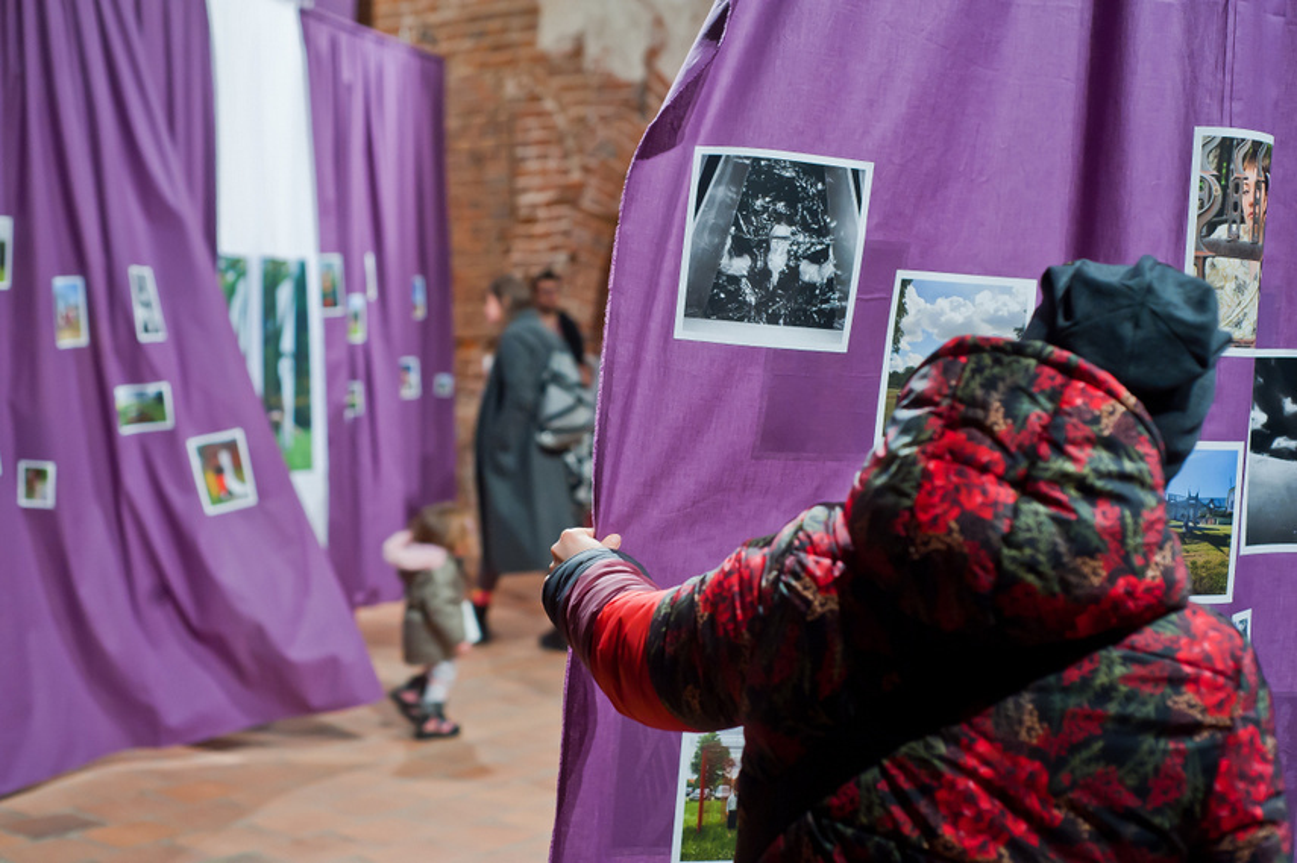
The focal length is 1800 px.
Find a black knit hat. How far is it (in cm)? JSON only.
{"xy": [1141, 337], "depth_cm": 205.2}
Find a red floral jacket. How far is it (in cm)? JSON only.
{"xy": [964, 646], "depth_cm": 200.5}
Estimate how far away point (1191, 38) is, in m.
2.854
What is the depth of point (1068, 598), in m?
1.966
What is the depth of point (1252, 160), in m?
2.898
